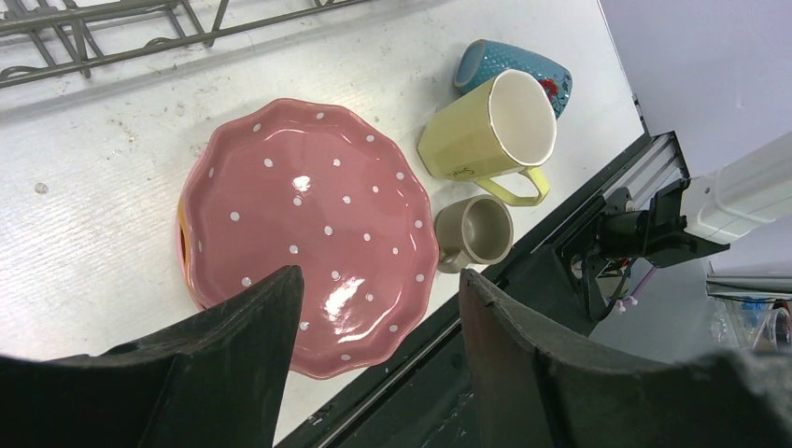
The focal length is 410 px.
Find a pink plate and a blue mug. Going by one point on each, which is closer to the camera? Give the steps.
Pink plate: at (304, 195), depth ≈ 29.3 cm
Blue mug: at (490, 56), depth ≈ 39.7 cm
Comparison: 29.3 < 39.7
Answer: pink plate
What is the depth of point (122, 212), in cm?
27.3
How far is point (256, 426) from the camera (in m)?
0.101
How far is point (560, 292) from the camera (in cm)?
51.0
